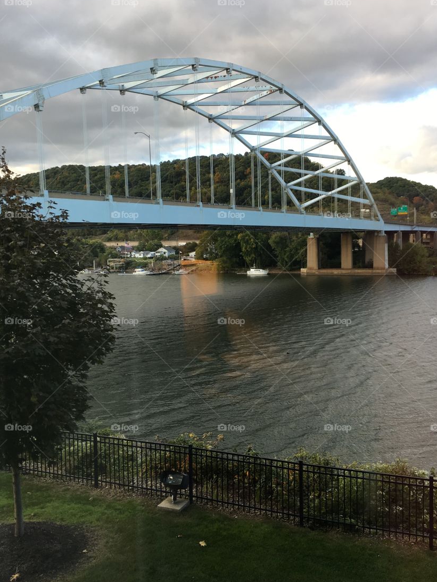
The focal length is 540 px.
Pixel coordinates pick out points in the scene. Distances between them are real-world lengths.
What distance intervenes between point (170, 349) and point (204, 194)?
4407 centimetres

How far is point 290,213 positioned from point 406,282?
23.0 metres

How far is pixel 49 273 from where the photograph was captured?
789 centimetres

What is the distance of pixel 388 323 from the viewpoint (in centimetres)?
3636

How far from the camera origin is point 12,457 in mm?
7552

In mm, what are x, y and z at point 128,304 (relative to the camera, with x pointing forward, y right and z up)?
(51197, -8619, -1268)

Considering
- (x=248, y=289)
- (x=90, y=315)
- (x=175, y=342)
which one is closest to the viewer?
(x=90, y=315)

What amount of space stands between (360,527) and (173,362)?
59.1ft

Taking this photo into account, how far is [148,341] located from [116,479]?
69.4 ft

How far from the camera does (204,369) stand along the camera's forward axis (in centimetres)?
2435

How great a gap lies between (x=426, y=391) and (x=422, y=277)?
62067 mm

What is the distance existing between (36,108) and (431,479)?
25.4 meters

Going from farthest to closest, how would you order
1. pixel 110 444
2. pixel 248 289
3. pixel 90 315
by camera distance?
1. pixel 248 289
2. pixel 110 444
3. pixel 90 315

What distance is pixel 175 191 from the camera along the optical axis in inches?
2621

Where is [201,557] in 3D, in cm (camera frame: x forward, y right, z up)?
(738, -23, -366)

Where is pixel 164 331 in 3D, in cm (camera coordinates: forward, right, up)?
(3455, -346, -260)

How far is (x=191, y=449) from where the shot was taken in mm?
9272

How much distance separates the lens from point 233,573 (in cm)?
704

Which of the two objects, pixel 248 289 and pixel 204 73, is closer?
pixel 204 73

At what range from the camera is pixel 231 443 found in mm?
15099

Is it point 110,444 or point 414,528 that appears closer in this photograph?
point 414,528

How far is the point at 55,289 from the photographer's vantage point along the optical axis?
7.87 m

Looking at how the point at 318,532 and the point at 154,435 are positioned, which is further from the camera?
the point at 154,435
